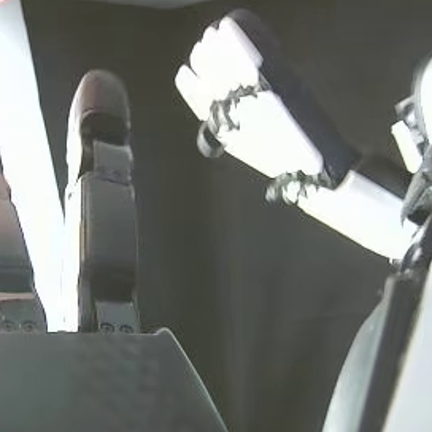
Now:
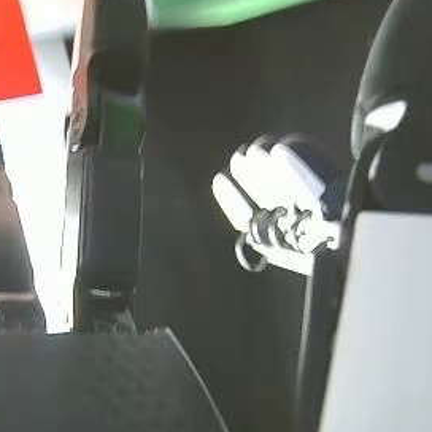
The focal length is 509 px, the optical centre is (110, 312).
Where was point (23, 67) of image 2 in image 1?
out of view
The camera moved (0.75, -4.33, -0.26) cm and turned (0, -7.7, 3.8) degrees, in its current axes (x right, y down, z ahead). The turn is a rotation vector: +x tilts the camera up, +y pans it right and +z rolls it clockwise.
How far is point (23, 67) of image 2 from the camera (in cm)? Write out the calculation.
Same point in image 1: out of view, so can't triangulate
Estimated depth ≈ 25.0 cm
